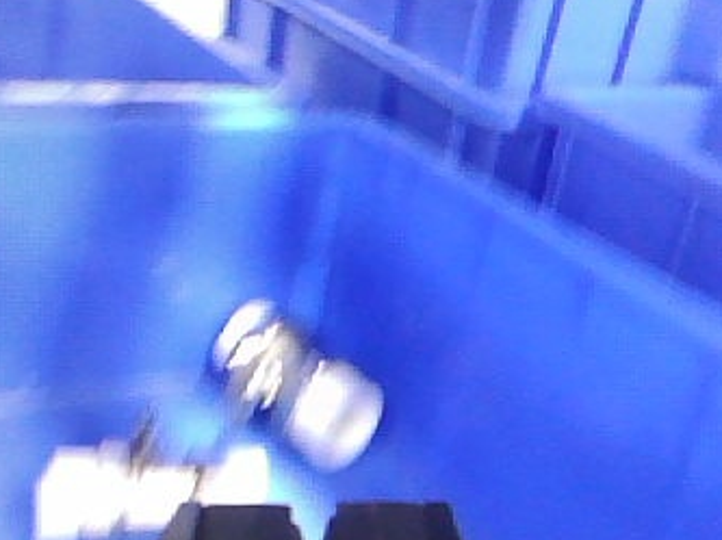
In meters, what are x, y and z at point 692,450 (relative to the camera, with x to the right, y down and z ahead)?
(0.127, 0.069, 0.419)

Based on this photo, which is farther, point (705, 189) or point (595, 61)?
point (595, 61)

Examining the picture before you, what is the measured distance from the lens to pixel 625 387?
442 mm

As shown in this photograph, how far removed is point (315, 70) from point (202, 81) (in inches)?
5.65

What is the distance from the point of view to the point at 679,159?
1.847 ft

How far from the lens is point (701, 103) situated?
2.456 feet

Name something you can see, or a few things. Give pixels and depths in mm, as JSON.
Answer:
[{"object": "blue bin", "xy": [668, 515], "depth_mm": 427}]

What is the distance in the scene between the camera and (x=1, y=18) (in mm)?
880

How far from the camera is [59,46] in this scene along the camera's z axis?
885 millimetres

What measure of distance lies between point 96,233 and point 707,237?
31.2 cm

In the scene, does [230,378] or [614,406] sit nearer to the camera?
[614,406]

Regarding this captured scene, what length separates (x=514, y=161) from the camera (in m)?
0.680

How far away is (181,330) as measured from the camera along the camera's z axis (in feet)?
1.896

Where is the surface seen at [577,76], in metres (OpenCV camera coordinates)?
(0.140, -0.125, 0.697)

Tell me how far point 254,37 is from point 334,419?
1.564 feet

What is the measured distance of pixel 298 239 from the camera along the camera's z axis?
0.604 m

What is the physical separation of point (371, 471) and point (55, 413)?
6.48 inches
